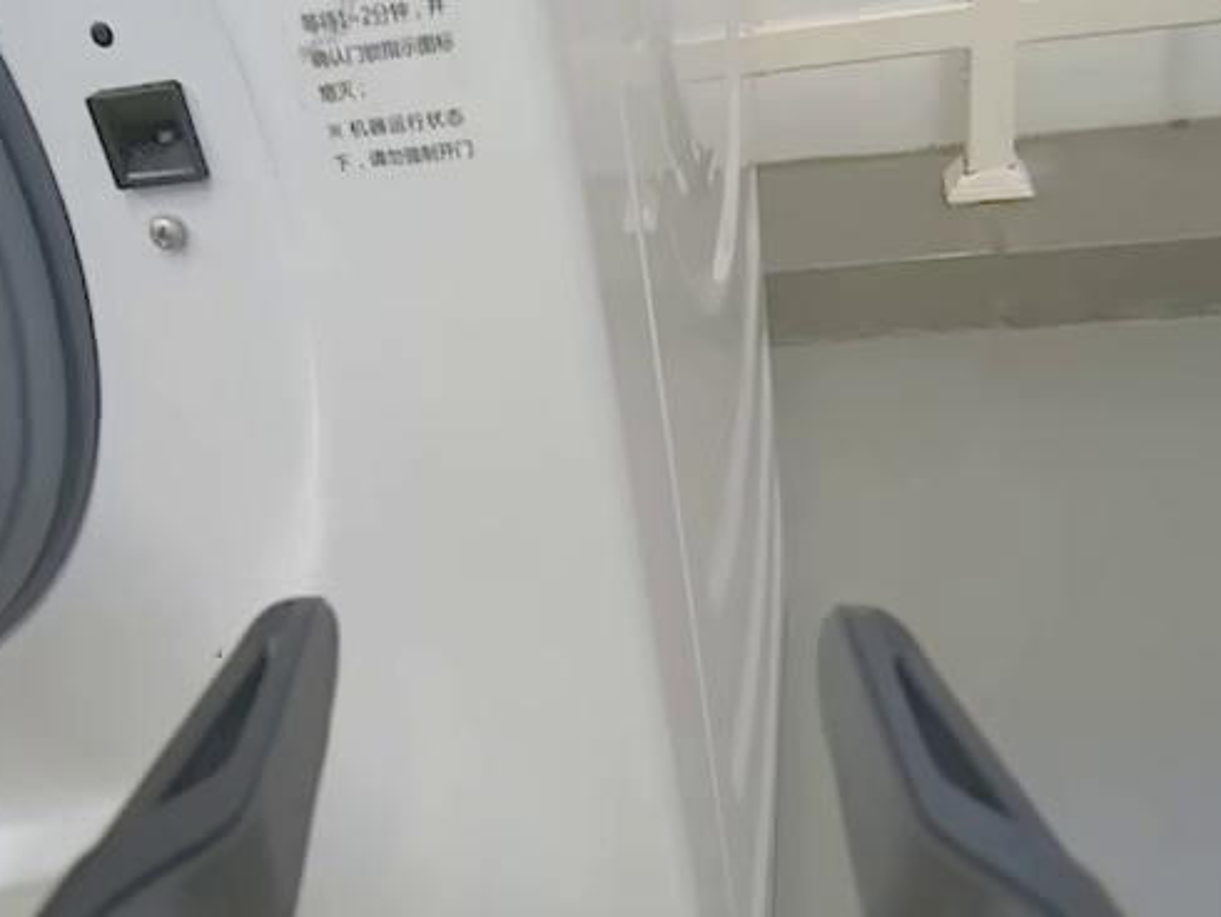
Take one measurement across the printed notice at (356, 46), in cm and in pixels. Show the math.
Real size ≈ 3.0 cm
Edges: (294, 58), (453, 29)
Size in the image = √((453 - 294)² + (58 - 29)²) = 162 px
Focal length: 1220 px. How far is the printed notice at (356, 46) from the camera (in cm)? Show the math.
Depth = focal length × real size / size in the image = 1220 × 3.0 / 162 = 22.6 cm
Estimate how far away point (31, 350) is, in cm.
29.3
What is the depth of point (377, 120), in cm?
22.5
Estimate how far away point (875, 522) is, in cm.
83.0
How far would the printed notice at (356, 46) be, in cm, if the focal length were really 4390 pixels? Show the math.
Depth = focal length × real size / size in the image = 4390 × 3.0 / 162 = 81.3 cm
